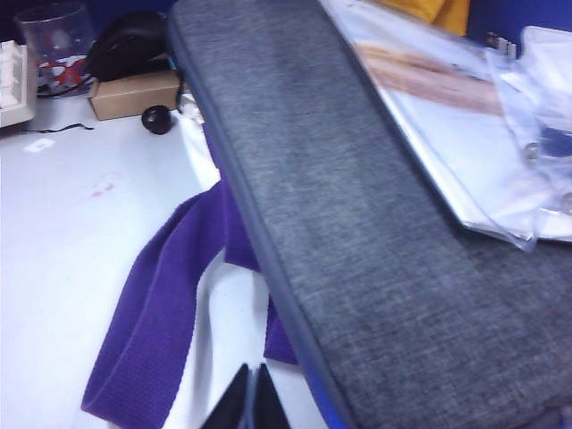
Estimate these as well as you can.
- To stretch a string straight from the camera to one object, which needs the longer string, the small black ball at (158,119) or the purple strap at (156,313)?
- the small black ball
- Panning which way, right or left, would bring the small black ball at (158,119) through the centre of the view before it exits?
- left
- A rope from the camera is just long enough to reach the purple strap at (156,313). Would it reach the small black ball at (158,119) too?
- no
